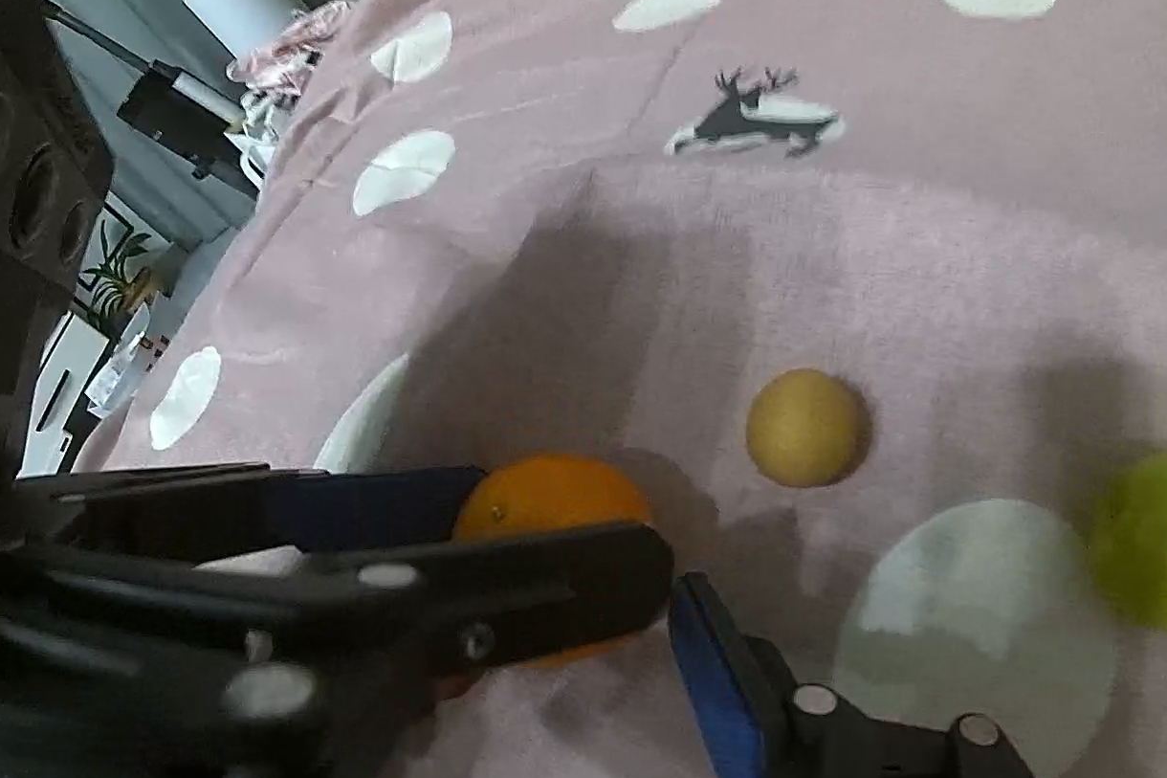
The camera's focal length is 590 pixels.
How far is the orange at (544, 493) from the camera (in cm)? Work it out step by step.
True size ~ 3.4 cm
Endpoints: (467, 501), (633, 486)
Apparent size = sqrt((633 - 467)**2 + (501 - 486)**2) = 167 px
Distance from the camera = focal length * true size / apparent size = 590 * 3.4 / 167 = 12.0 cm
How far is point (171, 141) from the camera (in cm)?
96.3
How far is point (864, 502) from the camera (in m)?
0.119
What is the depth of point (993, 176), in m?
0.128
